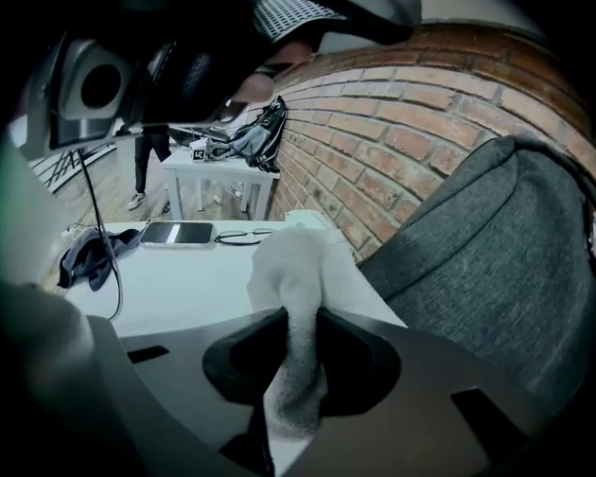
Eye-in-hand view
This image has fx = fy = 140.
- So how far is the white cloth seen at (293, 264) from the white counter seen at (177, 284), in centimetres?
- Approximately 21.4 centimetres.
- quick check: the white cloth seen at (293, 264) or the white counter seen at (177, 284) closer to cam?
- That's the white cloth.
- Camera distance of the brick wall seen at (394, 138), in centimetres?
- 23.0 centimetres from the camera.
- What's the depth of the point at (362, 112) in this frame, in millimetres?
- Somewhere near 286 millimetres.
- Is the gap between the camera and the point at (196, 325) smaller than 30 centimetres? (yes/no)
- Yes.
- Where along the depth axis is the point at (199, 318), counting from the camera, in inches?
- Estimated at 6.6 inches.
